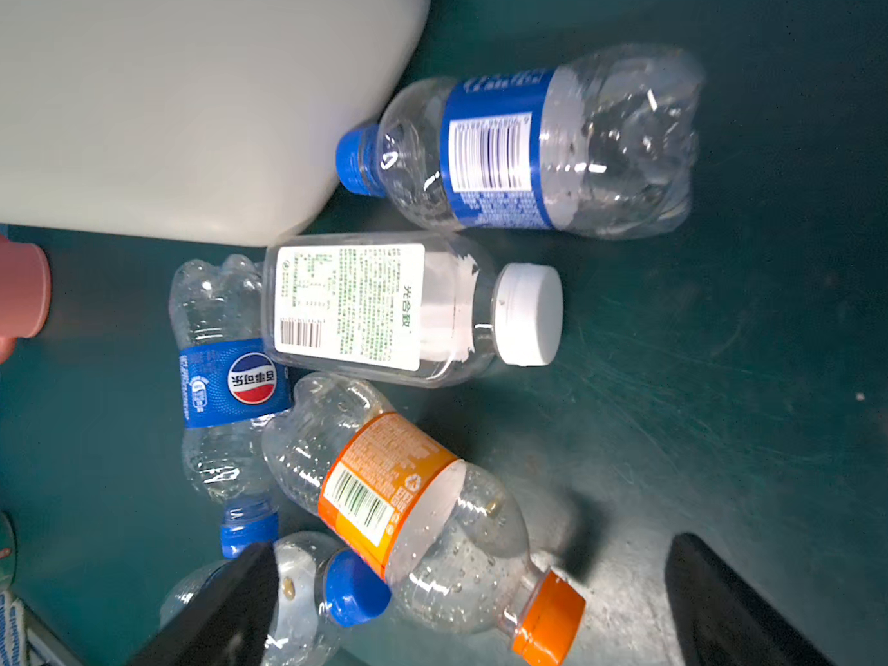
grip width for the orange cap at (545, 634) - 0.7 inches.
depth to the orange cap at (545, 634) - 6.2 inches.
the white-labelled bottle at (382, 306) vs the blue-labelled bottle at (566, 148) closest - The blue-labelled bottle.
